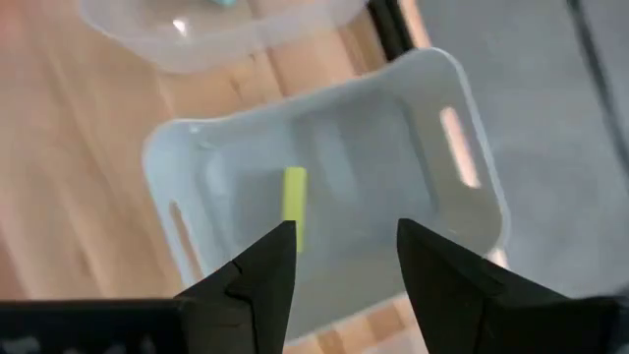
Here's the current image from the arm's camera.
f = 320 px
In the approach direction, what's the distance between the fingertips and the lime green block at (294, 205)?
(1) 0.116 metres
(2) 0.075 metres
1
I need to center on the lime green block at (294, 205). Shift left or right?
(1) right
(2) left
2
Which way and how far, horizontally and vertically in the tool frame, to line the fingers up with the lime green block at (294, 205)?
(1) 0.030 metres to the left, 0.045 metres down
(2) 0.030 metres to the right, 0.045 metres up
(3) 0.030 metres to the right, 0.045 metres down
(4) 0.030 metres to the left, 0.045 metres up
1
